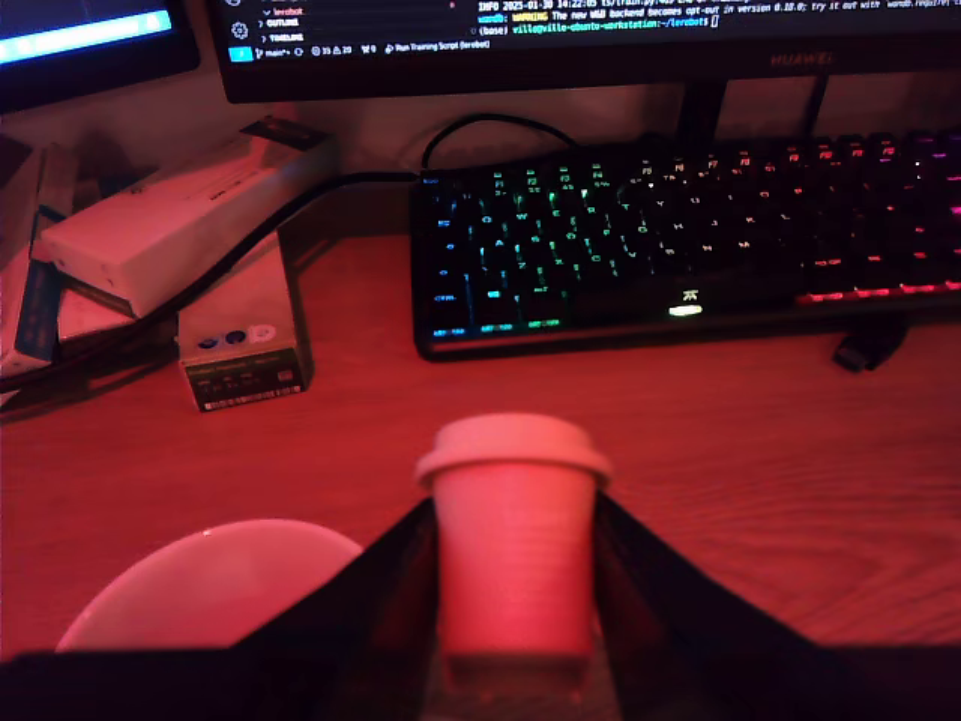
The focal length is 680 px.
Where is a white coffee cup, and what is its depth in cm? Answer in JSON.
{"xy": [515, 479], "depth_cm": 10.7}
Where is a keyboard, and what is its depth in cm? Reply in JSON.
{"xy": [646, 241], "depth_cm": 37.3}
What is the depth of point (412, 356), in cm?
35.5
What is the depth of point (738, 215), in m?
0.387
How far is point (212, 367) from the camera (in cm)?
30.9
